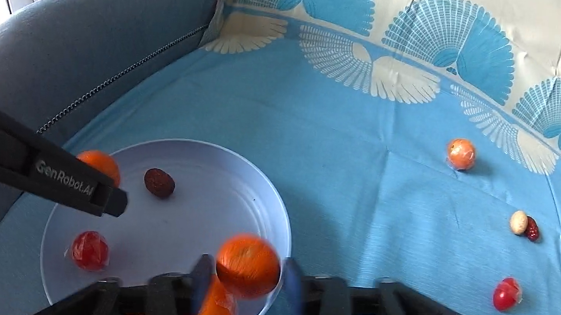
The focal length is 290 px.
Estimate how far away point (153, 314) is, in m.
0.071
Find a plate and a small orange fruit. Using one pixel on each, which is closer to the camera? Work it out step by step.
Plate: at (222, 196), depth ≈ 24.9 cm
Small orange fruit: at (247, 263), depth ≈ 12.9 cm
Comparison: 12.9 < 24.9
Closer: small orange fruit
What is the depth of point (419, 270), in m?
0.216
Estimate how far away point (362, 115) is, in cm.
35.0
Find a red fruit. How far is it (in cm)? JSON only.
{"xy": [88, 250], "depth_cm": 19.0}
